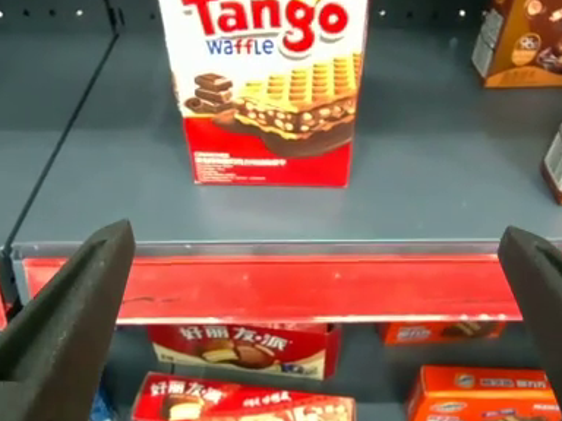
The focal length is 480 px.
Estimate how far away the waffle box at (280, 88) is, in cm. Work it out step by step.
True size ~ 10.9 cm
Endpoints: (174, 88), (359, 88)
Size in pixels = 359 - 174 = 185 px
Distance = focal length * true size / size in pixels = 480 * 10.9 / 185 = 28.3 cm
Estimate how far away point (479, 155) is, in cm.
35.2
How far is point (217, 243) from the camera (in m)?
0.292
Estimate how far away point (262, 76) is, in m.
0.277
